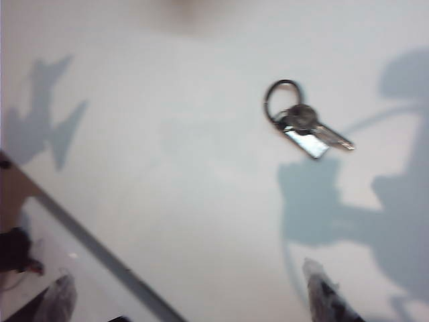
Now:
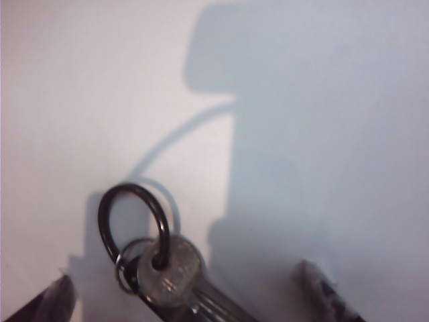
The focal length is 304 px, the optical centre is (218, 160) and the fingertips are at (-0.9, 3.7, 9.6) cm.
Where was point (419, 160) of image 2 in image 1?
out of view
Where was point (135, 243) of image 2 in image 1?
[283, 112]
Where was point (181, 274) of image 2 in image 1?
[306, 118]
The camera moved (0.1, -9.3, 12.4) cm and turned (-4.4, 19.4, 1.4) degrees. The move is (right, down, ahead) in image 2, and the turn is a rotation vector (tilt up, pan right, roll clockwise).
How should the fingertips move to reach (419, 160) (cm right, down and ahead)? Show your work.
In image 1: out of view, so can't triangulate
Depth by eye ≈ 9.1 cm
Right of the camera = (x - centre x) * depth / focal length = (419 - 218) * 9.1 / 304 = 6.0 cm
Down from the camera = (y - centre y) * depth / focal length = (160 - 160) * 9.1 / 304 = 0.0 cm
Offset = (right, down, depth) - fingertips = (6.0, 0.0, 9.1) - (-0.9, 3.7, 9.6) = (6.9, -3.7, -0.5) cm
Would the fingertips close on that exact spot? no
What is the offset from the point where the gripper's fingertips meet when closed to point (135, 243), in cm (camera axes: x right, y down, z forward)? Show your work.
In image 1: (283, 112)
Lens distortion: small
With the camera's turn undone = (283, 112) rotated by (4.4, -19.4, -1.4) degrees = (178, 88)
Disparity in y = 88 - 243 = -155 px
Pixels from centre = 88 - 160 = -72 px
Depth = (focal length * move down - pixels from centre * move ahead) / disparity = (304 * (-9.3) - (-72) * 12.4) / (-155) = (-2827.2 - (-892.8)) / (-155) = -1934.4 / (-155) = 12.5 cm
Right of the camera = (x - centre x) * depth / focal length = (135 - 218) * 12.5 / 304 = -3.4 cm
Down from the camera = (y - centre y) * depth / focal length = (243 - 160) * 12.5 / 304 = 3.4 cm
Offset = (right, down, depth) - fingertips = (-3.4, 3.4, 12.5) - (-0.9, 3.7, 9.6) = (-2.5, -0.3, 2.9) cm
Would the fingertips close on that exact spot? no
